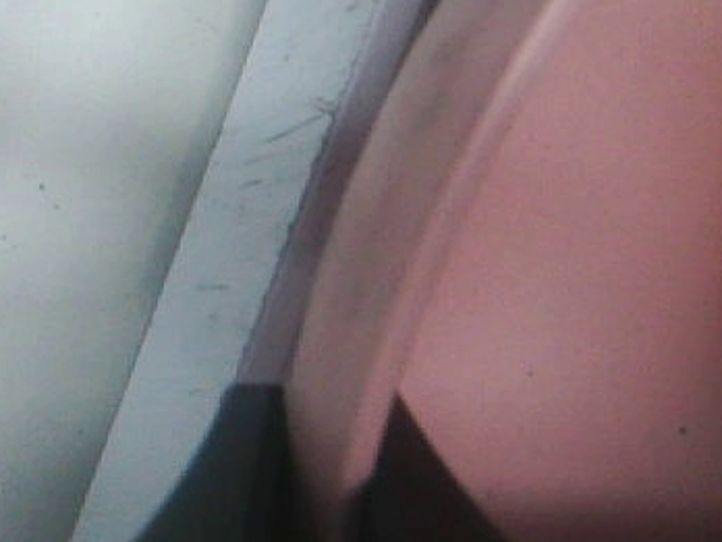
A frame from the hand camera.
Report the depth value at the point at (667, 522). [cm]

15.0 centimetres

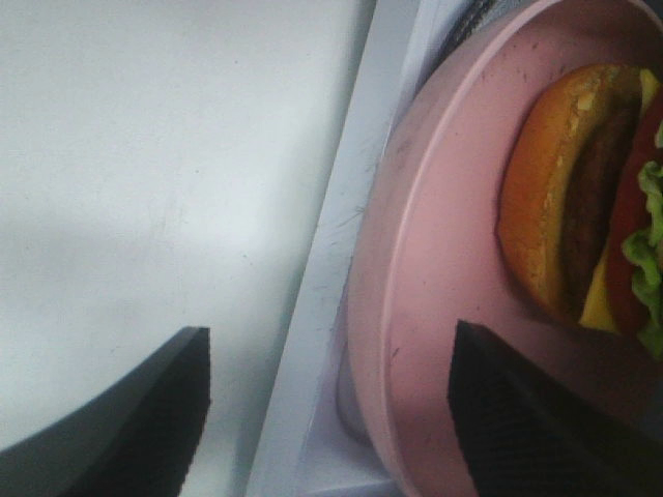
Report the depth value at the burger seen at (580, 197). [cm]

20.5 centimetres

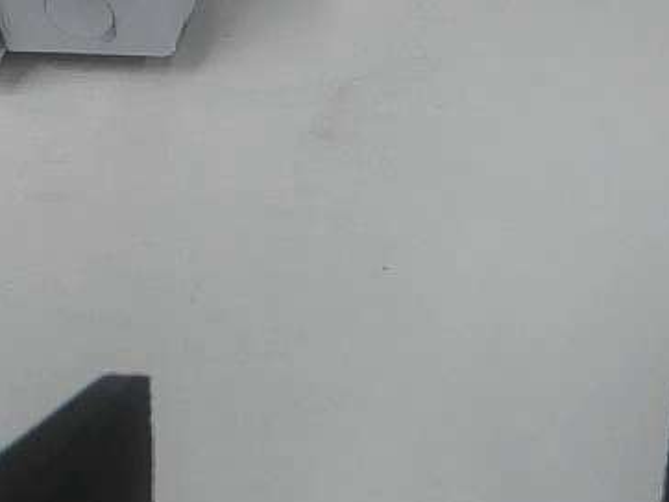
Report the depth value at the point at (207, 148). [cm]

50.5 centimetres

